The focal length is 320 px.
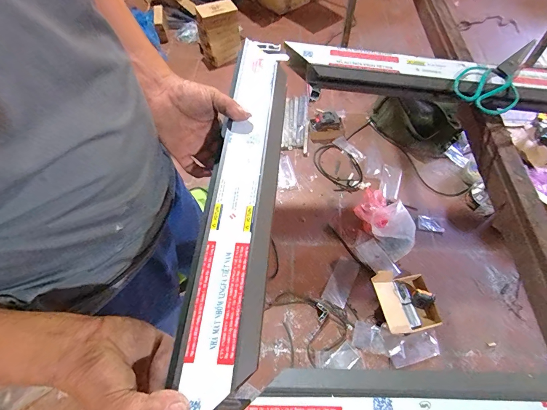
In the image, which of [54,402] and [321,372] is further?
[54,402]

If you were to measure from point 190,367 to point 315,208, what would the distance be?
1.15 meters

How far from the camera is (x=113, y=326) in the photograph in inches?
12.69

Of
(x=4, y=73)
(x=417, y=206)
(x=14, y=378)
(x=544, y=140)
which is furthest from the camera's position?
(x=544, y=140)

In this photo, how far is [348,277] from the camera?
123.7 cm

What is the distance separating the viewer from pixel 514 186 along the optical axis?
45.3 centimetres

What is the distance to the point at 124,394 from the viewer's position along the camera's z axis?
279 millimetres

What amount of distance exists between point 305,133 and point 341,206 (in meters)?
0.45

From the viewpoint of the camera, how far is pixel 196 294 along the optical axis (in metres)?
0.33

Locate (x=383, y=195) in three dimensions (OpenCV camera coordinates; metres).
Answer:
(0.505, -0.045, 1.408)

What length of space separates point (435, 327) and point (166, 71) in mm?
1218

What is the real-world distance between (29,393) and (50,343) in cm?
107.8

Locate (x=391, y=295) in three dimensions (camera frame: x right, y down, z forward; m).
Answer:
(0.440, 0.335, 1.143)

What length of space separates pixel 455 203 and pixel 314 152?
2.299ft

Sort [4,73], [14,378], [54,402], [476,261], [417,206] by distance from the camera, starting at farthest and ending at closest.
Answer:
[417,206] > [476,261] > [54,402] > [14,378] > [4,73]

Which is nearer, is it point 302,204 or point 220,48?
point 302,204

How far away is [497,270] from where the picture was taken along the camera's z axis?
4.040 feet

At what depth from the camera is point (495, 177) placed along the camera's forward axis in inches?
19.29

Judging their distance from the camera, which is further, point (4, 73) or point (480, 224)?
point (480, 224)

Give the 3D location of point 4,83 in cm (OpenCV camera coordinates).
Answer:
(-16.4, -7.4, 21.1)

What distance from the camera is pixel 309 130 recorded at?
1.60 metres

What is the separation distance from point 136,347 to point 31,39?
0.27m

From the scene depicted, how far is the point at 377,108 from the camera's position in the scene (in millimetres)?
1600
